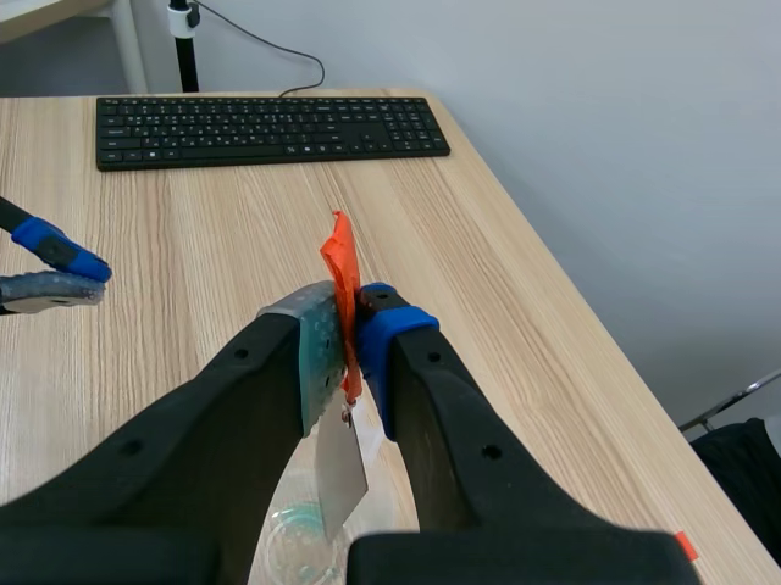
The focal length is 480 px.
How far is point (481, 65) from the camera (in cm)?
67.4
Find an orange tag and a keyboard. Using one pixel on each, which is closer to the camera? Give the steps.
Orange tag: at (337, 250), depth ≈ 11.4 cm
Keyboard: at (144, 133), depth ≈ 52.8 cm
Compare the depths: 11.4 < 52.8
Closer: orange tag
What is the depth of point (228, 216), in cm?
49.4
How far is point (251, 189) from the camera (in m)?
0.523
